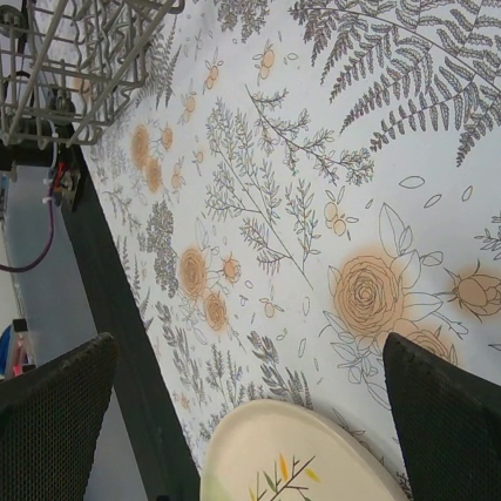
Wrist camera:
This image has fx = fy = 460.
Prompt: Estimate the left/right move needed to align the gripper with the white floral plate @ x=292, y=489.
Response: 25 millimeters right

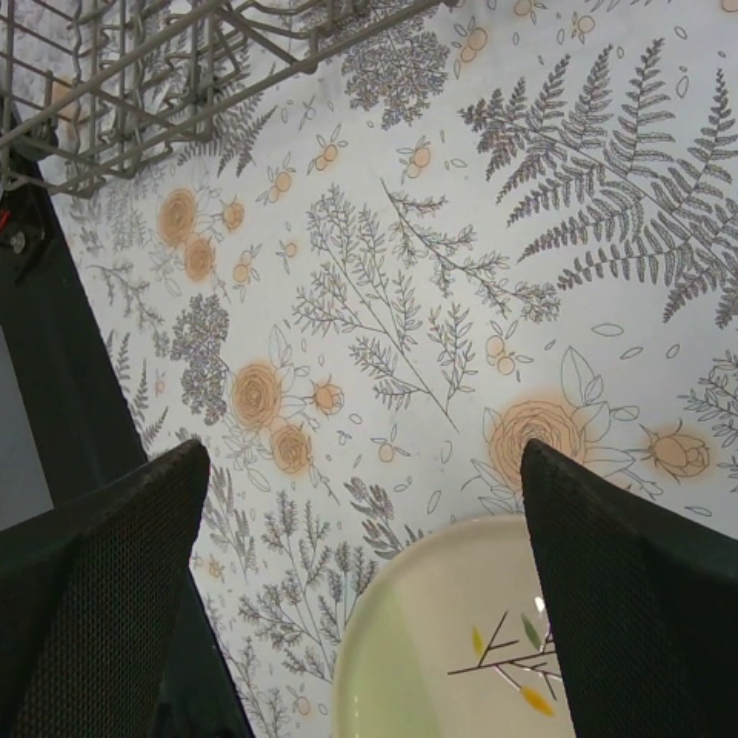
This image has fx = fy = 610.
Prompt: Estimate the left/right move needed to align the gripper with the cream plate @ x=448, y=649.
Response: 37 millimeters right

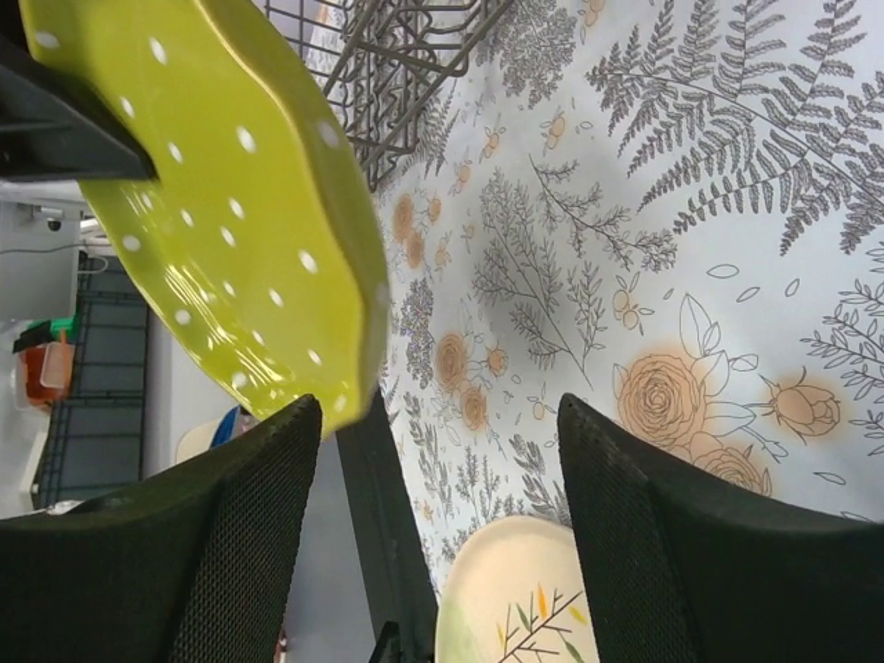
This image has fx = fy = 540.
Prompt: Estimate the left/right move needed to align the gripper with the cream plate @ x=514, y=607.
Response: 39 millimeters right

